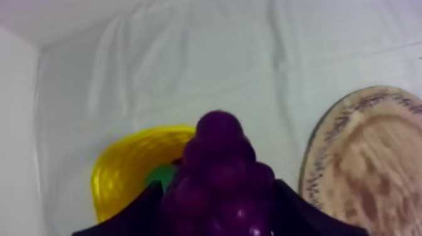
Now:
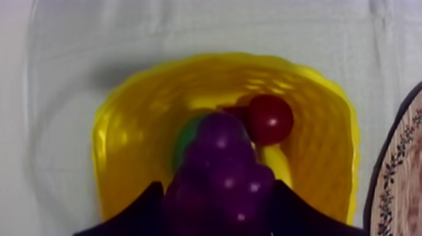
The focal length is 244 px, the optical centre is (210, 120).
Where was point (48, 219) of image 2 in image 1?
out of view
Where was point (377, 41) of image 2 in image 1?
[282, 89]
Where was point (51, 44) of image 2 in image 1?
[53, 126]
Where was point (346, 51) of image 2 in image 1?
[257, 104]
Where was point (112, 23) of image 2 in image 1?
[96, 110]
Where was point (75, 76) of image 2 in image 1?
[74, 150]
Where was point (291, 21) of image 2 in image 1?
[213, 93]
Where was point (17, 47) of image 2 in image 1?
[26, 129]
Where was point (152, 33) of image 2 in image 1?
[123, 116]
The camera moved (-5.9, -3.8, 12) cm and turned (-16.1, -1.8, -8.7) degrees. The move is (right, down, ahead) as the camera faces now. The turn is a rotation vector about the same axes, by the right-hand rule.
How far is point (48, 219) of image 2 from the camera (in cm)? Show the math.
In image 1: out of view, so can't triangulate
Depth ≈ 34.2 cm
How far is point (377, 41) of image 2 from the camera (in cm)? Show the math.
In image 1: (282, 89)
Lens distortion: too large to triangulate
Depth ≈ 23.2 cm
